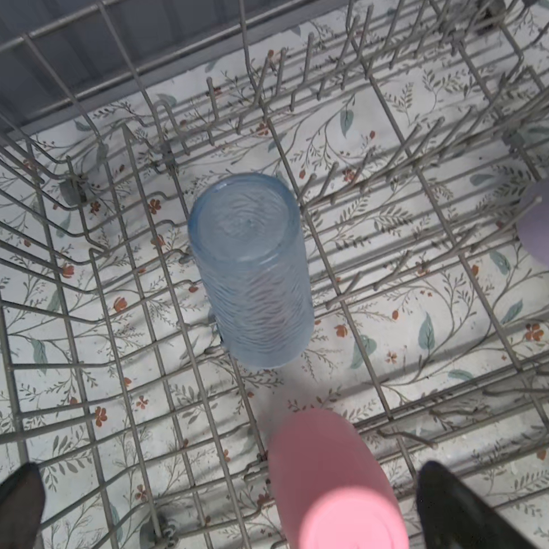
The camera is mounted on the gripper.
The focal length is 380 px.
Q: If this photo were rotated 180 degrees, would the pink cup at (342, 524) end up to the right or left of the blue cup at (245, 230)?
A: Left
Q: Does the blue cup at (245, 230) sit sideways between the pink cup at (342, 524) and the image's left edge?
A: Yes
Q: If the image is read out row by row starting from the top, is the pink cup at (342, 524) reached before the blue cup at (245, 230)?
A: No
